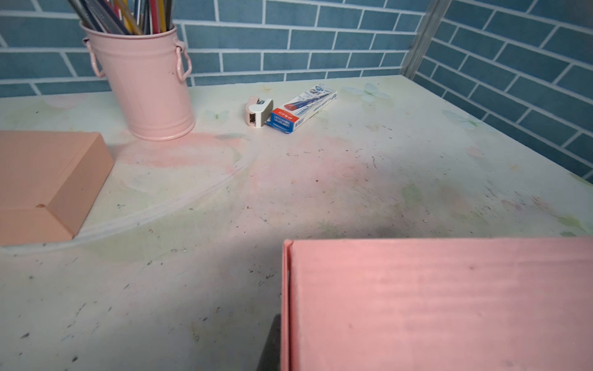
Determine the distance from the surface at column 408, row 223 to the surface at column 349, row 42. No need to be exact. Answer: ~50 cm
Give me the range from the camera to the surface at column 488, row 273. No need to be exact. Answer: ~7 cm
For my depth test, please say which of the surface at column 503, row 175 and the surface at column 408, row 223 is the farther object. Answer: The surface at column 503, row 175
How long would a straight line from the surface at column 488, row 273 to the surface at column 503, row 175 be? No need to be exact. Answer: ~43 cm
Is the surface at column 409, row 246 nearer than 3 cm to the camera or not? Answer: No
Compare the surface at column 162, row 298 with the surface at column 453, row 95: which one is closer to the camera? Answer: The surface at column 162, row 298
